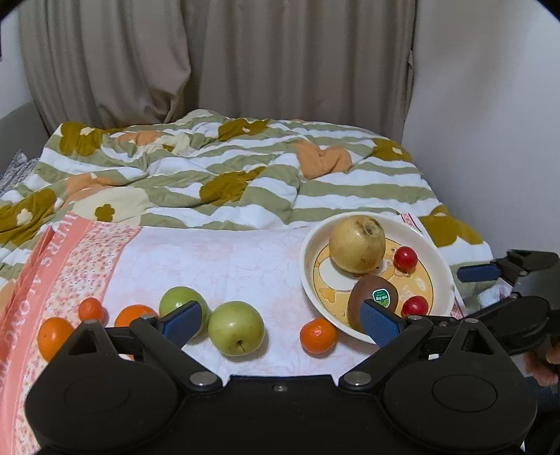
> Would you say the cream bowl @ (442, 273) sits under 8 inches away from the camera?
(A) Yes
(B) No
B
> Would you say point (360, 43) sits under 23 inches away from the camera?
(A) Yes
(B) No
B
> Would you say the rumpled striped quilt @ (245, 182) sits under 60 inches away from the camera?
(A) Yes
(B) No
A
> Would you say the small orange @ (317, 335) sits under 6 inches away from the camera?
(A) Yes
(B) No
B
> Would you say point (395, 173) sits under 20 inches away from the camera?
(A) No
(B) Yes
A
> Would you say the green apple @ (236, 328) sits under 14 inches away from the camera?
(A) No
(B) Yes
B
